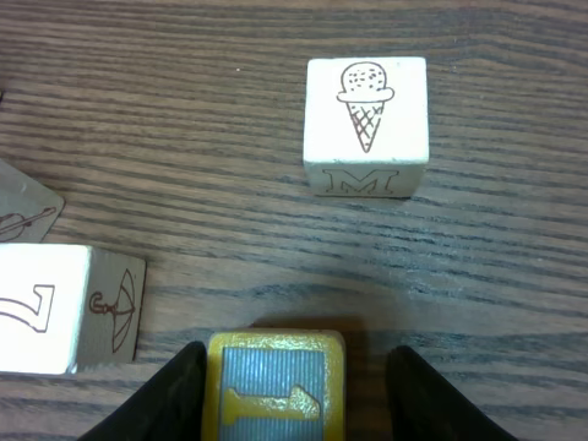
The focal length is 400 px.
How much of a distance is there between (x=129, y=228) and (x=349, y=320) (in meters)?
0.076

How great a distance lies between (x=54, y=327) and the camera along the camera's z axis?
9.5cm

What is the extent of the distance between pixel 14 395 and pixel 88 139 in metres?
0.085

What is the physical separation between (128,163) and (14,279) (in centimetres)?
5.2

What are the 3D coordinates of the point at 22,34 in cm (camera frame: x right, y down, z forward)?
(-10.6, -7.3, 15.7)

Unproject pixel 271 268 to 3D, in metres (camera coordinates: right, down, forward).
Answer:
(-0.007, 0.015, 0.122)

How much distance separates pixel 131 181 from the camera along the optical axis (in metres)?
0.135

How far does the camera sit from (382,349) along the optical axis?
11.2cm

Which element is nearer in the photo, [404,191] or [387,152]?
[387,152]

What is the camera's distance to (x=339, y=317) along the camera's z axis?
0.115m

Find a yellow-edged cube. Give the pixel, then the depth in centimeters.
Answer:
(276, 382), 8.3 centimeters

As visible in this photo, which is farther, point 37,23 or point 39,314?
point 37,23

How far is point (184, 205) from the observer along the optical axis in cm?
13.1

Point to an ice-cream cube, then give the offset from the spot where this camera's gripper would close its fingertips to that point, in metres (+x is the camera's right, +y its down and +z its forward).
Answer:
[366,110], offset (0.014, -0.061, 0.001)

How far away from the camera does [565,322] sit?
107 mm

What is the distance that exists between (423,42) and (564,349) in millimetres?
105

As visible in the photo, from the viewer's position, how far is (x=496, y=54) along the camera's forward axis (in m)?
0.129

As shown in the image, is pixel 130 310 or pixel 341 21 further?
pixel 341 21

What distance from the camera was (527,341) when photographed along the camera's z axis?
0.107m
